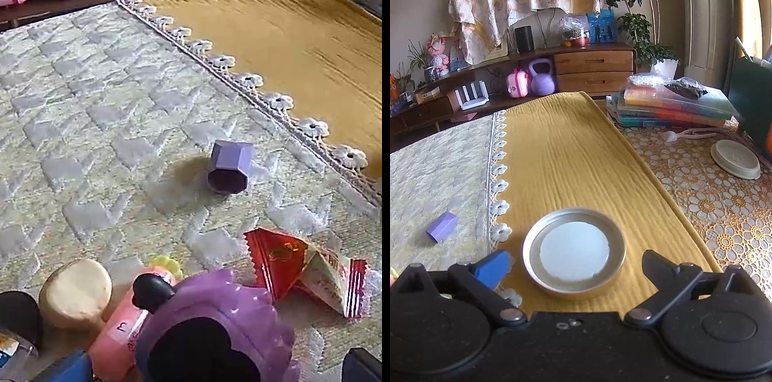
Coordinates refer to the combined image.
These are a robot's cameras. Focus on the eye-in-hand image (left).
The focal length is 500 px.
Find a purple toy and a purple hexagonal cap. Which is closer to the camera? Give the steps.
Purple toy: pixel (217, 360), depth: about 13.6 cm
Purple hexagonal cap: pixel (228, 167), depth: about 25.0 cm
Compare the depths: 13.6 < 25.0
Closer: purple toy
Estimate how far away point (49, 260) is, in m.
0.230
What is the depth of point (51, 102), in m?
0.330
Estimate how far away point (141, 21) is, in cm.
42.7
